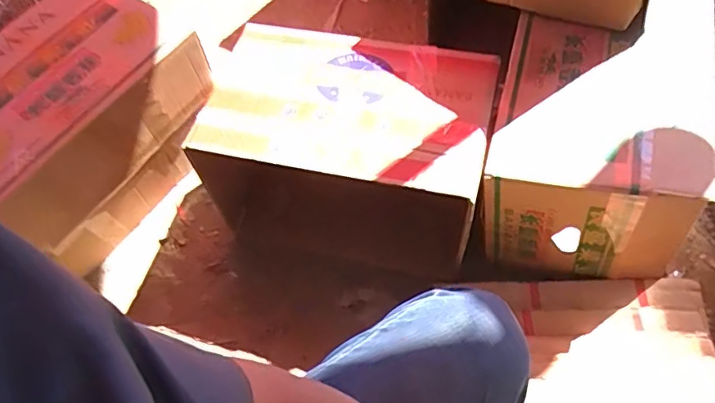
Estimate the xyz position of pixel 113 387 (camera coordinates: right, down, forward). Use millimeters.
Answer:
(-95, 72, 210)

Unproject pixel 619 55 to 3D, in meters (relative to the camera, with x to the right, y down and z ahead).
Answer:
(0.377, -0.210, 0.779)

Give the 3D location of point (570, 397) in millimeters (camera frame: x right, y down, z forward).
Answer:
(275, 253, 700)

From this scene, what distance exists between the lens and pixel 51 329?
0.20 meters

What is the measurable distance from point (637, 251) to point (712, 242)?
0.26 metres

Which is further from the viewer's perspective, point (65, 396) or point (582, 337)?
point (582, 337)

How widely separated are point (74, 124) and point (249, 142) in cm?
24.9

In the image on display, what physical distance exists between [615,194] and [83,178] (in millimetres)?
790

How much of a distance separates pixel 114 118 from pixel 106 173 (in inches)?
4.03

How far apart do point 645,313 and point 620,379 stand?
0.428 ft

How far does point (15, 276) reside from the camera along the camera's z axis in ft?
0.64

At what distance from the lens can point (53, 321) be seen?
20.2cm

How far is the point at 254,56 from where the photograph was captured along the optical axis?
0.88 meters

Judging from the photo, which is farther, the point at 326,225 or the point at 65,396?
the point at 326,225

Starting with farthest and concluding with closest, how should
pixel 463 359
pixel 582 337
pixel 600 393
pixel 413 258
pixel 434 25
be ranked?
pixel 434 25 → pixel 413 258 → pixel 582 337 → pixel 600 393 → pixel 463 359

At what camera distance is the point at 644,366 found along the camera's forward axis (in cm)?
73.9

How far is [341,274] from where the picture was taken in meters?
0.93

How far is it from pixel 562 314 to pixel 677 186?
9.99 inches

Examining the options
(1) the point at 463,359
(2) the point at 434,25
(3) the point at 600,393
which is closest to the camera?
(1) the point at 463,359

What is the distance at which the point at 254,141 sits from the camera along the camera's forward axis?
30.38 inches

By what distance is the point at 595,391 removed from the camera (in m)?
0.71

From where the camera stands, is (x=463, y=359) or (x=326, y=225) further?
(x=326, y=225)

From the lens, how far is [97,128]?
2.737 feet
